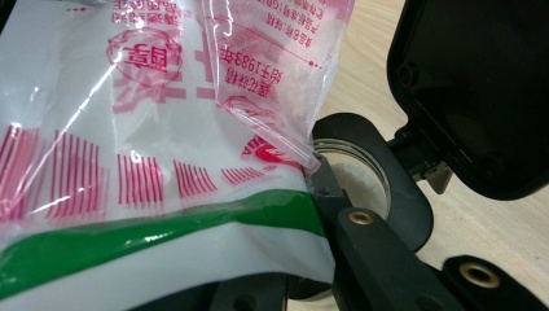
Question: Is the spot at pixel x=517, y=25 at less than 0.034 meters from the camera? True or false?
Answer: False

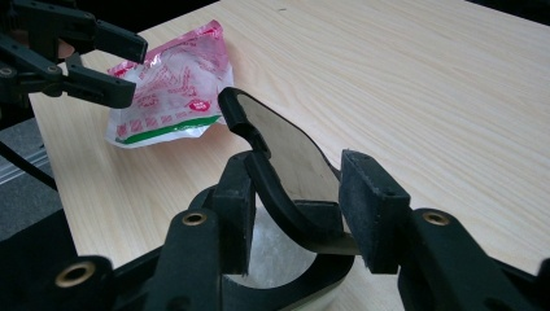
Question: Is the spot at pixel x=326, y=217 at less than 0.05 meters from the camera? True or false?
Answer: False

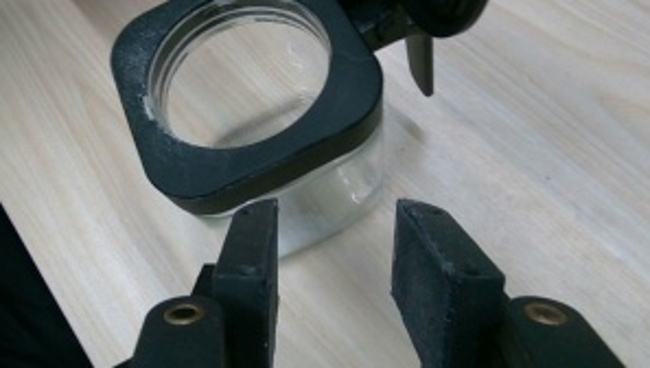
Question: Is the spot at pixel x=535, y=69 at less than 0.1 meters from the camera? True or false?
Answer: False

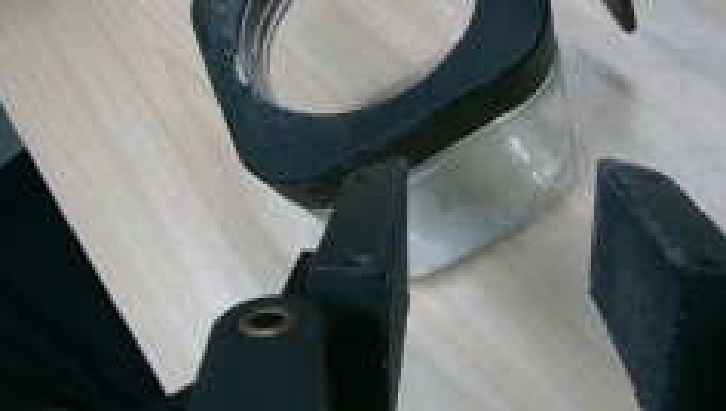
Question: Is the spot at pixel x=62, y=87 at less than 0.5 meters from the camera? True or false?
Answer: True

